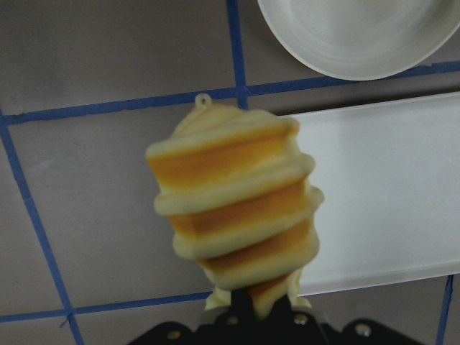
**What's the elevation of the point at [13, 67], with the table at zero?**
It's 0.0 inches up.

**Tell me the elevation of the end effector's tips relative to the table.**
The drop is 8.1 inches.

